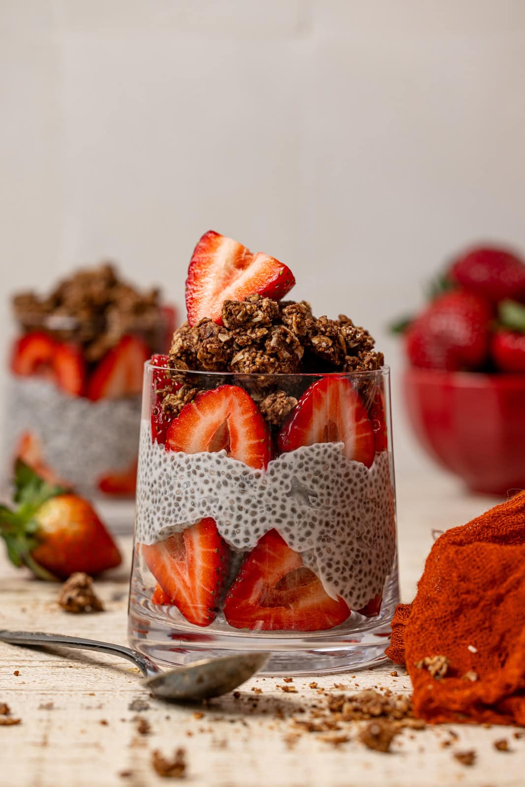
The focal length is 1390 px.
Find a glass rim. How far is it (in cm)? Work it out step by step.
Position in the image: (269, 375)
Edge pixels: (144, 370), (387, 372)
Apparent span = √((387 - 144)² + (372 - 370)²) = 243 px
Real span ≈ 7.2 cm
Distance = focal length × real span / apparent span = 1390 × 7.2 / 243 = 41.2 cm
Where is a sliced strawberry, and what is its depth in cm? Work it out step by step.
Position in the image: (280, 592)
Edge pixels: (237, 575), (345, 620)
Apparent span = √((345 - 237)² + (620 - 575)²) = 117 px
Real span ≈ 3.3 cm
Distance = focal length × real span / apparent span = 1390 × 3.3 / 117 = 39.2 cm
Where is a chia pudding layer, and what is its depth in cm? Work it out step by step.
Position in the image: (279, 502)
Edge pixels: (138, 478), (395, 537)
Apparent span = √((395 - 138)² + (537 - 478)²) = 264 px
Real span ≈ 7.6 cm
Distance = focal length × real span / apparent span = 1390 × 7.6 / 264 = 40.0 cm
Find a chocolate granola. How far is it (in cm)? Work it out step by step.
Position in the image: (273, 341)
Edge pixels: (174, 339), (382, 353)
Apparent span = √((382 - 174)² + (353 - 339)²) = 208 px
Real span ≈ 6.0 cm
Distance = focal length × real span / apparent span = 1390 × 6.0 / 208 = 40.1 cm
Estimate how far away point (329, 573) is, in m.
0.397
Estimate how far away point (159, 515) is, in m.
0.405
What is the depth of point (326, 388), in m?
0.391
